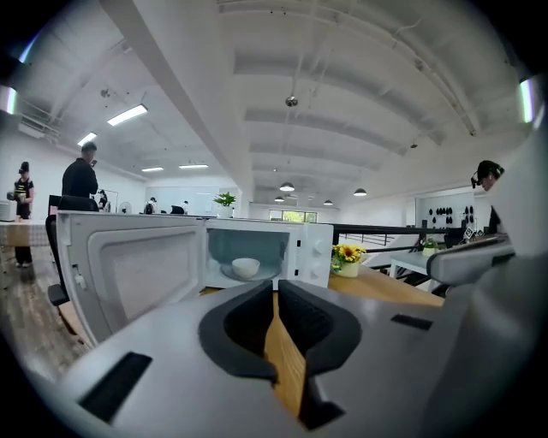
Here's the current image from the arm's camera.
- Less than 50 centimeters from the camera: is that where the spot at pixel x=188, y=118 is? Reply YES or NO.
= NO
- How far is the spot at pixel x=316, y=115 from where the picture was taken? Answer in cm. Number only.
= 273.1
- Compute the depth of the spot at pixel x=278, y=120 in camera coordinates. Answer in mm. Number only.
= 2964
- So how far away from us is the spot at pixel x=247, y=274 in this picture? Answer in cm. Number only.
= 43.4
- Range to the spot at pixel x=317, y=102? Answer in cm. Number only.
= 229.4
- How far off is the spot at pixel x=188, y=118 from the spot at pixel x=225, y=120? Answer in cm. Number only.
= 101.0
